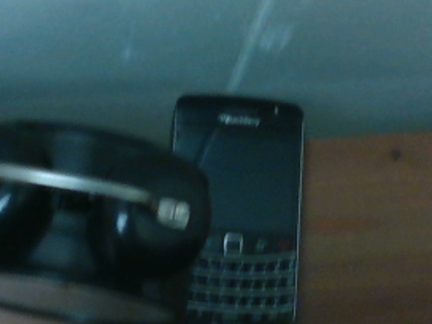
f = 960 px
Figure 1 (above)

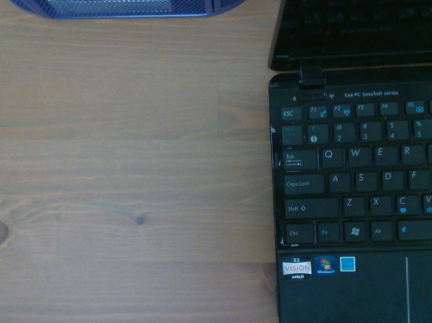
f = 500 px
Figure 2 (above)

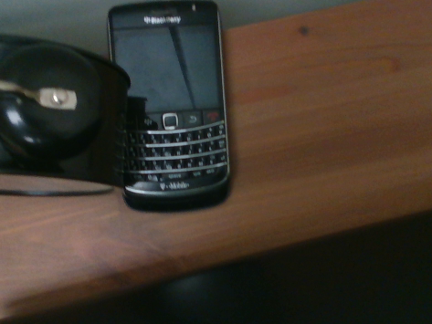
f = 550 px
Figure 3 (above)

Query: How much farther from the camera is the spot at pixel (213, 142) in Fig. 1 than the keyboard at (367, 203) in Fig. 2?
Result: 74 mm
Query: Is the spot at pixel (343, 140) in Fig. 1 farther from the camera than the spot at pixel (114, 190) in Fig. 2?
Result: yes
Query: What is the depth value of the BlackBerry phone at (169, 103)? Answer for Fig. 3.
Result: about 289 mm
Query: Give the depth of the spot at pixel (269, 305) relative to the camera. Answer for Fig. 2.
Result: about 375 mm
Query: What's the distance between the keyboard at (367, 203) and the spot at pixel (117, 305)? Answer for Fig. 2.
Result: about 194 mm
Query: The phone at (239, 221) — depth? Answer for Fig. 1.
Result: about 418 mm
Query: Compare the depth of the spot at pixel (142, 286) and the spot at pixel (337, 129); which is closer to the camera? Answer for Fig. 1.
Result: the spot at pixel (142, 286)
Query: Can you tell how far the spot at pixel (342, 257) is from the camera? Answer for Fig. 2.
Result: about 348 mm
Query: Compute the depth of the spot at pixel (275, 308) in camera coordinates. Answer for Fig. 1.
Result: about 414 mm
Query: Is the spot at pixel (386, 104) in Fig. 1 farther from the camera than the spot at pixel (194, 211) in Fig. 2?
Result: yes
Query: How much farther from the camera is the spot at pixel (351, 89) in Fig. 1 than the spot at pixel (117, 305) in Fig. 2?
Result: 111 mm
